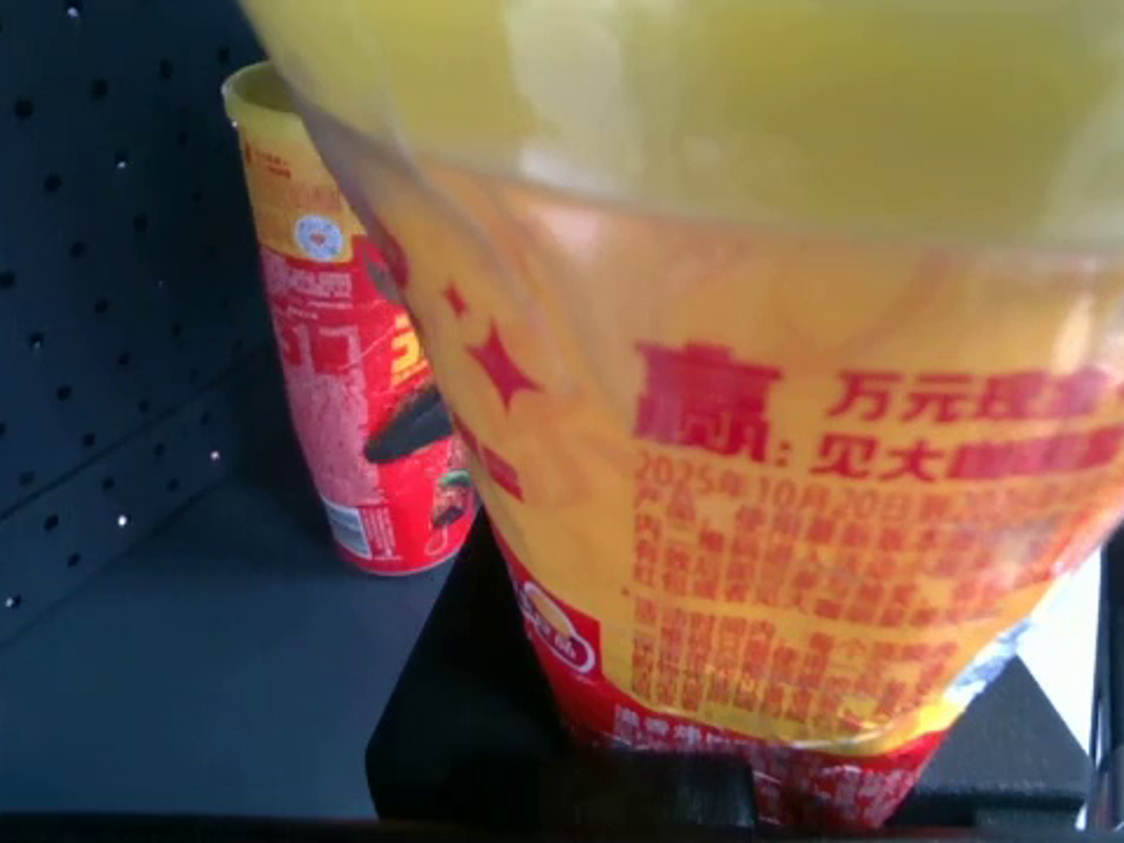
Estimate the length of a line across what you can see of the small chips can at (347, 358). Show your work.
True span ~ 18.5 cm
Opposite edges: (245, 67), (422, 569)
Apparent span = sqrt((422 - 245)**2 + (569 - 67)**2) = 532 px
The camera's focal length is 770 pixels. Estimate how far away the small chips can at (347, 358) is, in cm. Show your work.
Distance = focal length * true span / apparent span = 770 * 18.5 / 532 = 26.8 cm
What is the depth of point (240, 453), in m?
0.332
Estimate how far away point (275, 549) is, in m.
0.307
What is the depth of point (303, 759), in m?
0.251
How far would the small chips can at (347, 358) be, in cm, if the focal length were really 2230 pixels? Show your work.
Distance = focal length * true span / apparent span = 2230 * 18.5 / 532 = 77.5 cm
